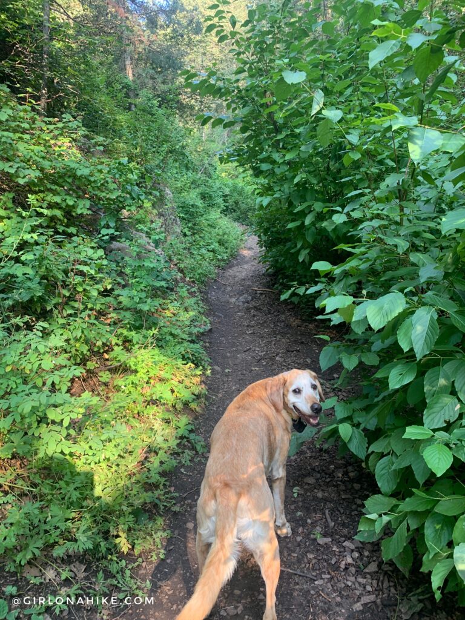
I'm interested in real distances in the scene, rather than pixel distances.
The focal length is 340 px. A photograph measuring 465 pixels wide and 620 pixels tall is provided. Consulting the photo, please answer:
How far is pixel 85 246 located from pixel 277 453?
11.9 feet

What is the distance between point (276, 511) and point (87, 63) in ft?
32.9

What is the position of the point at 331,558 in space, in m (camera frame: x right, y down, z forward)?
(0.84, 2.11, 2.88)

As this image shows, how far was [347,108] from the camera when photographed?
3.32 meters

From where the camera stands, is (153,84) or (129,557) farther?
(153,84)

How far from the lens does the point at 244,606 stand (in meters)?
2.62

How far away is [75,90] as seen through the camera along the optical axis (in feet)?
26.1

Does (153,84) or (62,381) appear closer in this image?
(62,381)

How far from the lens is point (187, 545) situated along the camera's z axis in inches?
120

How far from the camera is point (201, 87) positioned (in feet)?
14.6

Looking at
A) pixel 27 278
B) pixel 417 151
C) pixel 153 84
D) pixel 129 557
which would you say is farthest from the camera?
pixel 153 84

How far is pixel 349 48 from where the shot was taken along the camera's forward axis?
383cm

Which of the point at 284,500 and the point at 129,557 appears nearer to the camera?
the point at 129,557

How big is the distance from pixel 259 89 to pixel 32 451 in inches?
192

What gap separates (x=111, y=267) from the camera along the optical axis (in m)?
4.99

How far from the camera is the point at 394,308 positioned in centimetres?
158

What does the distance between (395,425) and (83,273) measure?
163 inches

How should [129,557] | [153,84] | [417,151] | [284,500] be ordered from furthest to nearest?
[153,84] > [284,500] > [129,557] > [417,151]

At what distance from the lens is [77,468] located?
2.98 metres

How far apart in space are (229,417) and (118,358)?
1.98m

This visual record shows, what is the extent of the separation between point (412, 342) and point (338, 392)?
336 cm

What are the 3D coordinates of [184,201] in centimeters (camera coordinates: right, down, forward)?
(-174, -392, 1233)

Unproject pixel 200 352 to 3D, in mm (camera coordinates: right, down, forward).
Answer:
(-523, 689, 5492)
